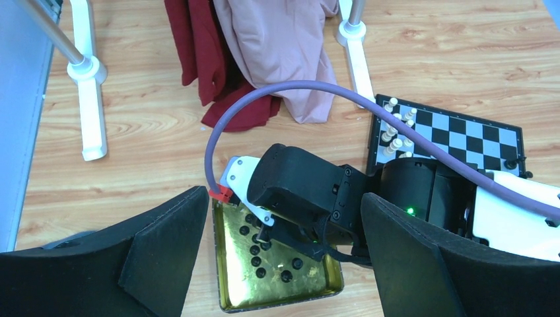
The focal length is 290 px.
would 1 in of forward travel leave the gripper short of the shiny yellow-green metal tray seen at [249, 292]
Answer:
Yes.
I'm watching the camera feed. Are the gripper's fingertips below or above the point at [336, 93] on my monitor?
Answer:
In the picture, the gripper's fingertips are below the point at [336, 93].
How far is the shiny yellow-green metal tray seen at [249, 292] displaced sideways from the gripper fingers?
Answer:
0.052 m left or so.
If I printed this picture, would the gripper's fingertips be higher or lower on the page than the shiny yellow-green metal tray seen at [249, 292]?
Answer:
The gripper's fingertips are higher in the picture.
